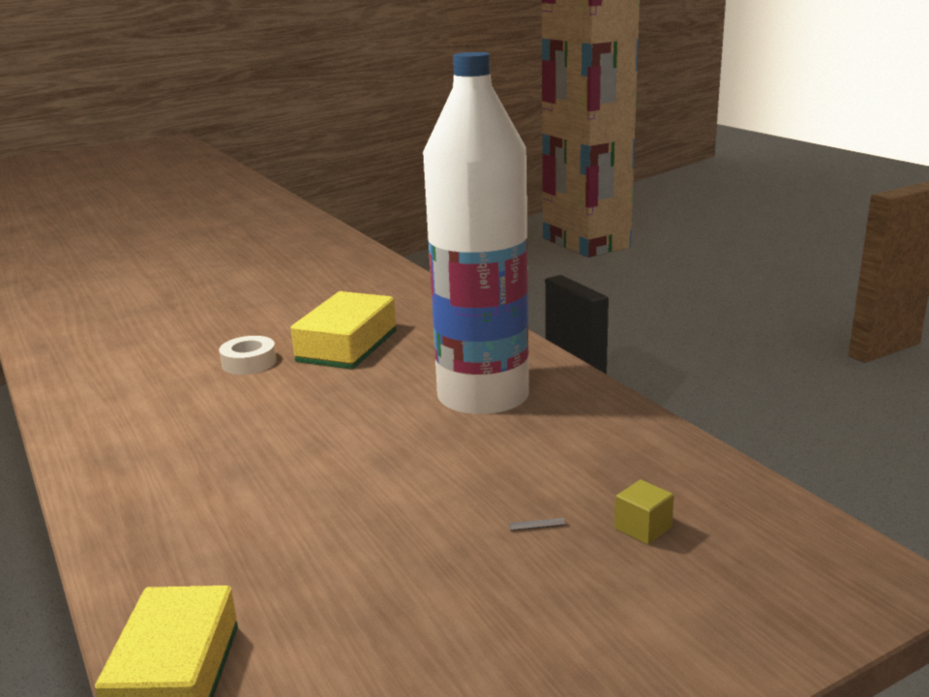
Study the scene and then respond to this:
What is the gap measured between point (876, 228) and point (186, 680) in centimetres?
264.6

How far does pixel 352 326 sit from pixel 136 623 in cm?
44.2

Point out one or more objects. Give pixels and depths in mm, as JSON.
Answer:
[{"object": "bottle", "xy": [478, 246], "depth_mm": 782}, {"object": "block", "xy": [644, 511], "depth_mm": 649}]

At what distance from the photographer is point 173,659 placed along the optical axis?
0.522 metres

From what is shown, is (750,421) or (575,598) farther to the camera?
(750,421)

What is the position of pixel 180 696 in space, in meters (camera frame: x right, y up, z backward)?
(-0.156, -0.191, -0.508)

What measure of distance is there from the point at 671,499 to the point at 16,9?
2737 millimetres

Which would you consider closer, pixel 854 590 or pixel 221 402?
pixel 854 590

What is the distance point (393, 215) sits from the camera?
3.907m

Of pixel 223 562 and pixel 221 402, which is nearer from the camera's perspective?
pixel 223 562

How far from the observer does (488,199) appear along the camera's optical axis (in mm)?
767

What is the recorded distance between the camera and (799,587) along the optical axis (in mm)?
610

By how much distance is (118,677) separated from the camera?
0.511m

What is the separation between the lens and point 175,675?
511mm

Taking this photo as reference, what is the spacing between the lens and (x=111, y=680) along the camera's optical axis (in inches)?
20.06

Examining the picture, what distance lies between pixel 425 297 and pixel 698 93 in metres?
4.520

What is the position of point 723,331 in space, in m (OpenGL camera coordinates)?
(0.877, 0.057, -3.134)

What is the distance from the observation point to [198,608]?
562 millimetres
